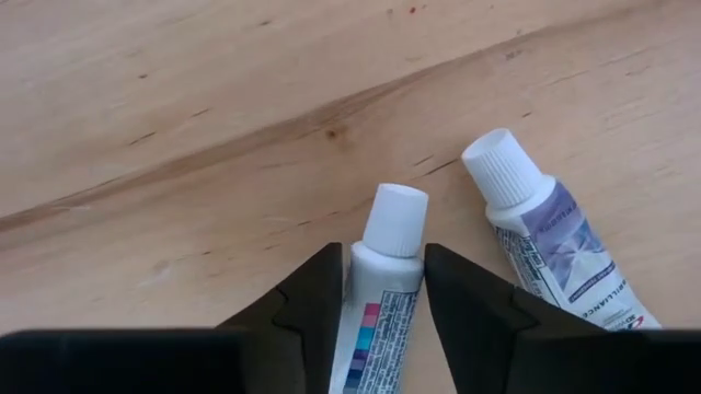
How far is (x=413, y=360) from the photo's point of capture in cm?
12.4

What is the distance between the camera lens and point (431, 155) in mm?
114

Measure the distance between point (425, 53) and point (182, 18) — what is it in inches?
2.91

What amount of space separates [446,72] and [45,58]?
0.398 ft

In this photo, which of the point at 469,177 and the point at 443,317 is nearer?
the point at 443,317

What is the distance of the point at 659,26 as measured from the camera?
0.110 meters

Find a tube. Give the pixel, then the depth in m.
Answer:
[377, 287], 0.097 m

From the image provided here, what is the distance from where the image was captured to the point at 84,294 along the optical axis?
11.7cm

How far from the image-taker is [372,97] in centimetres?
11.0

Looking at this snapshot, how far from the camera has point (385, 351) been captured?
10.1cm

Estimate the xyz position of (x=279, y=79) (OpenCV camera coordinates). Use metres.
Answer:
(-0.023, -0.037, 0.109)

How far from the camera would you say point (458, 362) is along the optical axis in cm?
8.2

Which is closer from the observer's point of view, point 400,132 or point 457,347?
point 457,347

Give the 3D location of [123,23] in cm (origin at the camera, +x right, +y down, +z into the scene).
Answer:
(-6.9, -5.3, 10.5)

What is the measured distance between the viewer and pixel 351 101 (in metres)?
0.110

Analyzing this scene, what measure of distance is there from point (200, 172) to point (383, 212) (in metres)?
0.060

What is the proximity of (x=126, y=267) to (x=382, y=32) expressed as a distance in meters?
0.112
